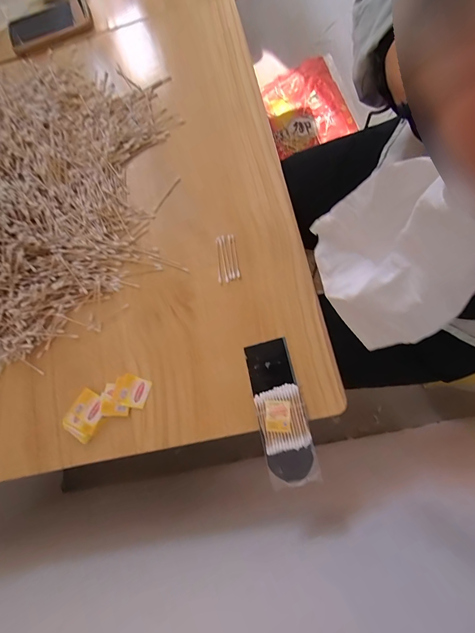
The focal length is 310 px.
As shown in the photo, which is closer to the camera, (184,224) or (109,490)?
(184,224)

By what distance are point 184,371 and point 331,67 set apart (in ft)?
4.371

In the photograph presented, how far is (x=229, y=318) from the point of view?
453 millimetres

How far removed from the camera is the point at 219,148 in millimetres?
521

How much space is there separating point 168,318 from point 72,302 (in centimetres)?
16.1

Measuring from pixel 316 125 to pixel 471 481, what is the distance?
114.0 cm

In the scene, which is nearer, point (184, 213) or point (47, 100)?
point (184, 213)

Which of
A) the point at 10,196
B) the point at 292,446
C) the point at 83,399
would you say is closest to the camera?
the point at 292,446

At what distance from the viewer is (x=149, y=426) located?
426 millimetres

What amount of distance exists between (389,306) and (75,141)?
1.952 feet

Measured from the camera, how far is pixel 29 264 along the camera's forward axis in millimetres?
468

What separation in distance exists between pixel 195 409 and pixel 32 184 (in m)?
0.453

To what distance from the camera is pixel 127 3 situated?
0.715 meters

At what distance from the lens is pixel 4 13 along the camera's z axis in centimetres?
64.5

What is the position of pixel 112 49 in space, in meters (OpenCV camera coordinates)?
(-0.256, -0.549, 0.629)

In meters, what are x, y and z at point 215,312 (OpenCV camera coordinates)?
(-0.032, -0.006, 0.452)

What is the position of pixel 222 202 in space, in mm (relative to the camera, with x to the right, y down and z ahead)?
(-25, -188, 504)

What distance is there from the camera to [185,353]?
0.445 m

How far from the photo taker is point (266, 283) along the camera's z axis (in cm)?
45.5

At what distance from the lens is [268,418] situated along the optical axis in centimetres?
39.6

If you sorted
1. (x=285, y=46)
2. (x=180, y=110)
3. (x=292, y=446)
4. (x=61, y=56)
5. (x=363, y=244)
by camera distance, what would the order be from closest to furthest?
(x=363, y=244) < (x=292, y=446) < (x=180, y=110) < (x=61, y=56) < (x=285, y=46)

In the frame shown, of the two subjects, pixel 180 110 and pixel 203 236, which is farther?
pixel 180 110
